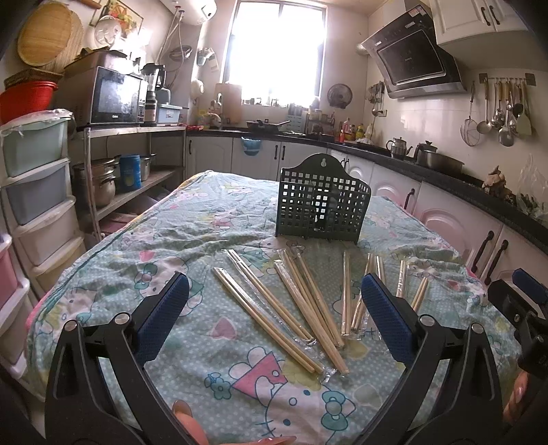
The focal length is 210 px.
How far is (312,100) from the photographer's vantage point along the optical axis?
83.03 inches

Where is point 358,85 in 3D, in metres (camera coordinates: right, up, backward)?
(0.990, 1.553, -1.968)

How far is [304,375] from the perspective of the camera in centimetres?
15.3

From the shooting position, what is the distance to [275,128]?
1.773 m

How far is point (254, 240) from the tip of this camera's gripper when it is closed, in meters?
0.255

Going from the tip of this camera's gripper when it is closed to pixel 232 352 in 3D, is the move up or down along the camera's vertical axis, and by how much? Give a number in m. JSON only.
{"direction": "down", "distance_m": 0.095}

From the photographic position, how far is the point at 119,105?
70.2 cm

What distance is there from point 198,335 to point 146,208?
1.333m

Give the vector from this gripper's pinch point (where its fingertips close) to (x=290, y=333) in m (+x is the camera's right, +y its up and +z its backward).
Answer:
(0.019, -0.088, -0.072)

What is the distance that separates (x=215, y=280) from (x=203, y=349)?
110mm

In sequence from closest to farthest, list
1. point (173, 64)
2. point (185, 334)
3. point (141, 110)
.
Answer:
point (185, 334) < point (141, 110) < point (173, 64)

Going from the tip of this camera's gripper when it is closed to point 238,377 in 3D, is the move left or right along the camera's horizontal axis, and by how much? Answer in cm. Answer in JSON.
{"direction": "left", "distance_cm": 3.0}

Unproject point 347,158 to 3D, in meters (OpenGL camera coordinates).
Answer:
(0.511, 0.418, -1.370)

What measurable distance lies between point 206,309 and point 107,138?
1.457m

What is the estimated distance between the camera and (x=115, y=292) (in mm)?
202

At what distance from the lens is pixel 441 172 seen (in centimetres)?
82.8

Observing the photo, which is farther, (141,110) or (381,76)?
(381,76)

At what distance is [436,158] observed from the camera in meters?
0.838

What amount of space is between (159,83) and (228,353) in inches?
59.50

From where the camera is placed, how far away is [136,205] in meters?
1.200

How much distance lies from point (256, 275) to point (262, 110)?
222.5 cm

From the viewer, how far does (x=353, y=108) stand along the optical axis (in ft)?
6.789

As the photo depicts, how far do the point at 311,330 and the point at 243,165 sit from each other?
1.701m

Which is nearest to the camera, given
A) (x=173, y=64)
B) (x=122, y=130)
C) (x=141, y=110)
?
(x=122, y=130)

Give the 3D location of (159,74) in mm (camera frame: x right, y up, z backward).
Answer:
(-749, 942, -991)

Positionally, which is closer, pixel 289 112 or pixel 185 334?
pixel 185 334
